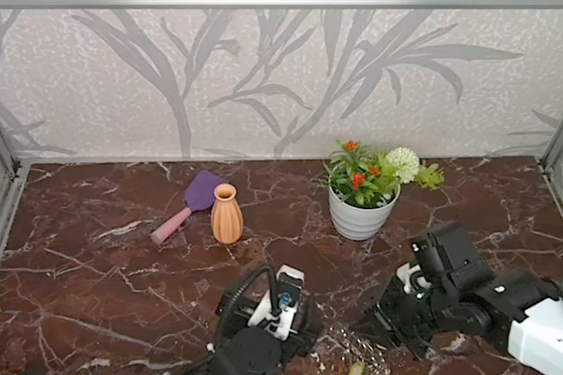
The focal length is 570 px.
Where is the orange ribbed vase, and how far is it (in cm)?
(227, 221), 103.4 cm
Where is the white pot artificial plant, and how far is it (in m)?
(364, 186), 0.993 m
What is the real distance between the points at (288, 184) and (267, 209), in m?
0.083
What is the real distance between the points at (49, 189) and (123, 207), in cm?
17.0
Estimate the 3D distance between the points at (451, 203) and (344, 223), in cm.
26.6
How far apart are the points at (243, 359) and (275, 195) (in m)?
0.589
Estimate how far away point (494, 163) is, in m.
1.240
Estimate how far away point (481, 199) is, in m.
1.174
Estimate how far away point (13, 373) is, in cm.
93.0
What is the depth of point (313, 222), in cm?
113.1
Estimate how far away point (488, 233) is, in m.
1.113
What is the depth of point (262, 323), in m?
0.677
